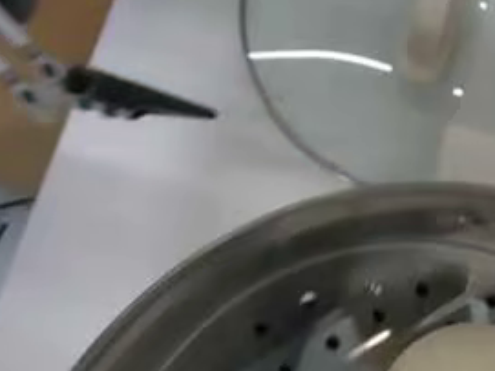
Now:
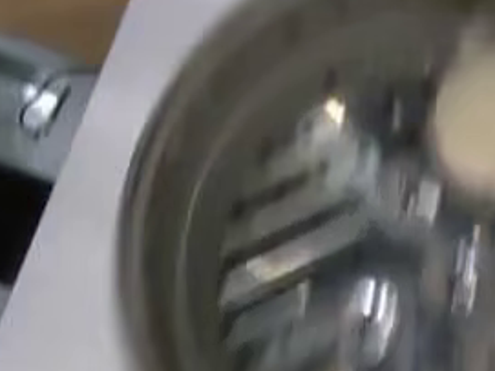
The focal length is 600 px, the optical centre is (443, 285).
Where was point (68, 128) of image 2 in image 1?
[1, 268]
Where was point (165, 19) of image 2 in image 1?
[76, 224]
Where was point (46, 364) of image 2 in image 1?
out of view
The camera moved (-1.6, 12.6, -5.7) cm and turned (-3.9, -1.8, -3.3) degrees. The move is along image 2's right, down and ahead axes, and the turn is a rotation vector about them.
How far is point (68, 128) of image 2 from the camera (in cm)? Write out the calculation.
Match in image 1: (1, 268)
Lens distortion: too large to triangulate
Estimated depth ≈ 96.4 cm
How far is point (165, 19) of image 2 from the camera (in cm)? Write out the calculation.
Match in image 1: (76, 224)
Lens distortion: small
With the camera's turn undone = (76, 224) rotated by (3.9, 1.8, 3.3) degrees = (103, 164)
Disparity in y = 164 - 19 = 145 px
Pixels from centre = 164 - 285 = -121 px
Depth = (focal length * move down - pixels from centre * move ahead) / disparity = (600 * 12.6 - (-121) * (-5.7)) / 145 = (7560 - 689.7) / 145 = 6870.3 / 145 = 47.4 cm
